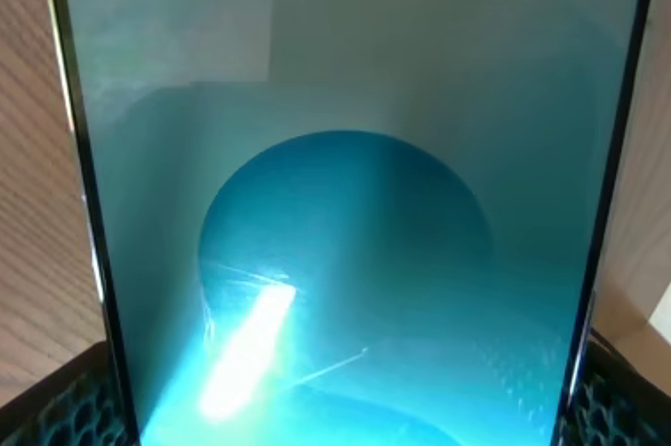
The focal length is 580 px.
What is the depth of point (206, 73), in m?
0.068
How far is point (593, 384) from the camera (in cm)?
8.6
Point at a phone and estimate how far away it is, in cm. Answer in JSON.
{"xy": [349, 64], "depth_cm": 6.8}
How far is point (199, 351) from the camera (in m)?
0.084
